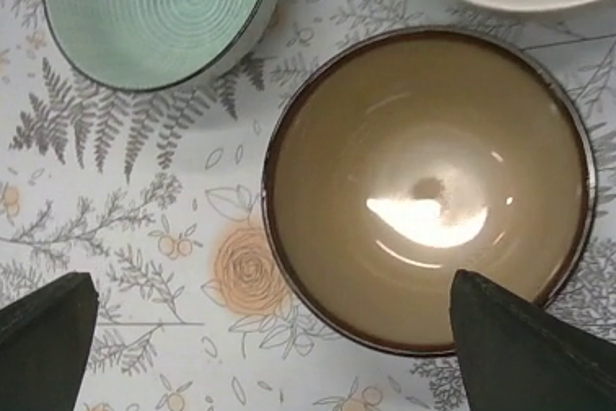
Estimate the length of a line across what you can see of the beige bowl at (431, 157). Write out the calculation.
True span ≈ 11.0 cm
Edge pixels: (281, 265), (570, 108)
Apparent span = √((570 − 281)² + (265 − 108)²) = 329 px
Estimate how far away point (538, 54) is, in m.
0.259
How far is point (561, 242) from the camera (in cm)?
20.5
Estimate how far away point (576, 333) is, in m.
0.102
